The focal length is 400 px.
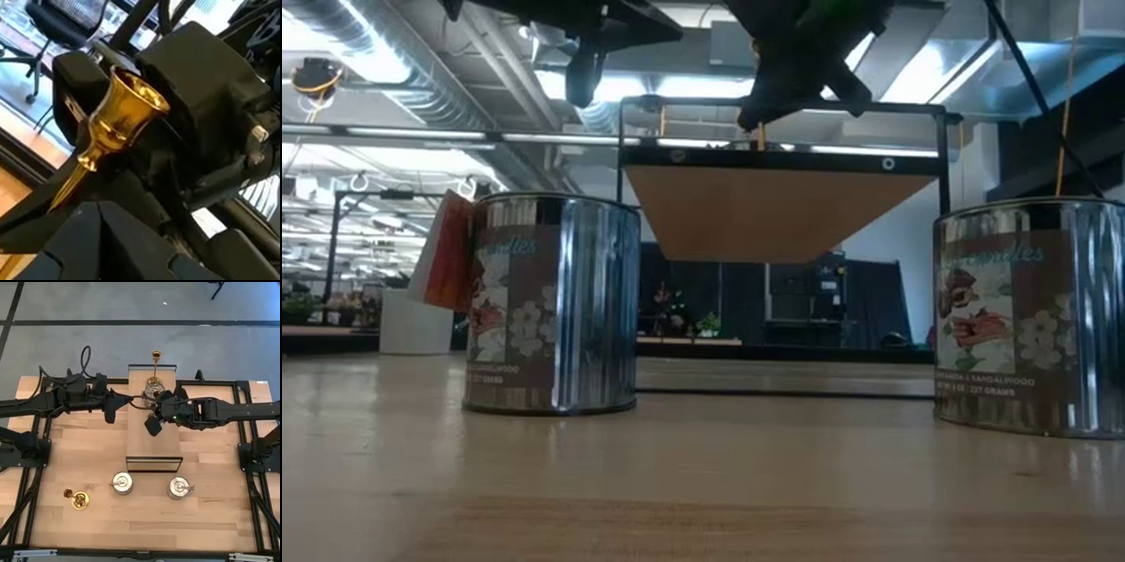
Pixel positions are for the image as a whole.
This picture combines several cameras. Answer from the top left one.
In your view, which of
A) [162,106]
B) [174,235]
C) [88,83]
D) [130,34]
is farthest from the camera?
[130,34]

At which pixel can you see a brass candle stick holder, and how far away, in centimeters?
(119, 114), 17.8 centimeters

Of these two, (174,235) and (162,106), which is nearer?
(162,106)

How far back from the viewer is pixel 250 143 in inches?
7.54

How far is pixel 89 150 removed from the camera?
0.19m

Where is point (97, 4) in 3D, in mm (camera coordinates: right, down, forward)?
(-338, -1048, 3118)

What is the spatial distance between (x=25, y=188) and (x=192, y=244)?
1.594 feet

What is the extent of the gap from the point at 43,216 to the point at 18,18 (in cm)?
322.7

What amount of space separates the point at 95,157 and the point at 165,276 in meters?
0.12

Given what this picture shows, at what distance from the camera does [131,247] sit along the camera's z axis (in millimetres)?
78

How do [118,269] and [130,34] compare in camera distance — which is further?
[130,34]

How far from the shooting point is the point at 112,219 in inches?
3.61

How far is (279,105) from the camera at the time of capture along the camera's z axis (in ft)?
0.65

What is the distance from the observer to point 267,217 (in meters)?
1.05

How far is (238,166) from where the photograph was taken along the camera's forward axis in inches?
8.50

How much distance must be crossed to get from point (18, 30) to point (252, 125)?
3246mm

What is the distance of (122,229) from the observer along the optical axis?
86 mm

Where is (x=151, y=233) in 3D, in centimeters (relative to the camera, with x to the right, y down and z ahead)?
(0.2, 1.9, 8.5)
